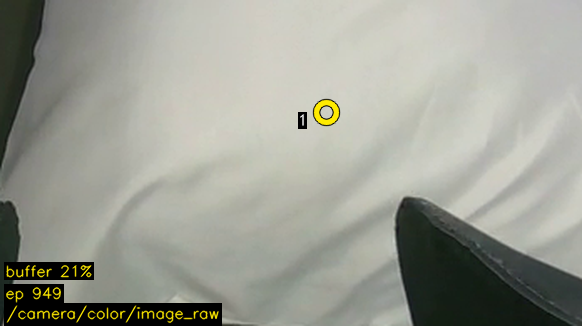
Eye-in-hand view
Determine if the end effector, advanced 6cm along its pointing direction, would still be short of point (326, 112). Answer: yes
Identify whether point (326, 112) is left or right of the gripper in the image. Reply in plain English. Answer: Going by the photo, right.
